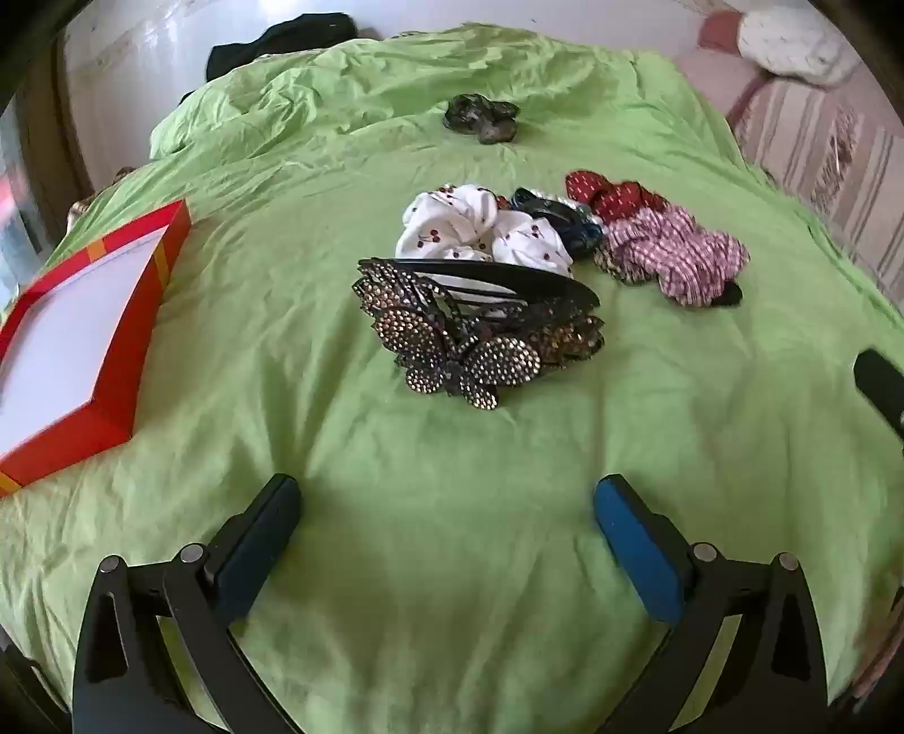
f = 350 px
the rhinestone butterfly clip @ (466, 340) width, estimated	2.0 in.
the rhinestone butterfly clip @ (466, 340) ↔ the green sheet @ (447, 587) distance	3.0 in.
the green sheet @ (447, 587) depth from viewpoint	3.2 in.
